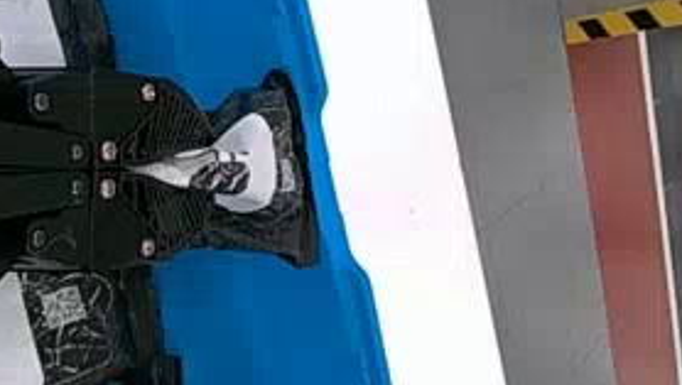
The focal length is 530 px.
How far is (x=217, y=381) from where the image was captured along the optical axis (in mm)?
307

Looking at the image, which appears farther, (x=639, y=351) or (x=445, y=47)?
(x=639, y=351)

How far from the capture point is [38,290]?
21.4 cm

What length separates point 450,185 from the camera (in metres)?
0.42

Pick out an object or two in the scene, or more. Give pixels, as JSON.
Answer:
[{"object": "black packet", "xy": [249, 163]}]

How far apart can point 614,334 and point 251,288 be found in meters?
2.61

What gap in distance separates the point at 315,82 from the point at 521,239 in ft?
5.89

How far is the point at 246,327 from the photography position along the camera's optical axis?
0.30 meters

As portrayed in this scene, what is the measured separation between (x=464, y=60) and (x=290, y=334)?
1.52m

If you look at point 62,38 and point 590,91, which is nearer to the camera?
point 62,38

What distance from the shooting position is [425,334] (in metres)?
0.41

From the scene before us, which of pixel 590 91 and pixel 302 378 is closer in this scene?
pixel 302 378

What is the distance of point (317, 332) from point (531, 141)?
1.82 metres

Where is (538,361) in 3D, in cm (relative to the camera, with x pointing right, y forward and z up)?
(74.4, 196.8, -63.7)

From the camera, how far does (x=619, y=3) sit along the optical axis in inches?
73.55

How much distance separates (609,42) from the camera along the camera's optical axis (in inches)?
95.27

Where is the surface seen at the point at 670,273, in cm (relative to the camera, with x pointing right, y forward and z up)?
(192.7, 297.1, -47.6)

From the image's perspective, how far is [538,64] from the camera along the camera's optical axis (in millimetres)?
1957
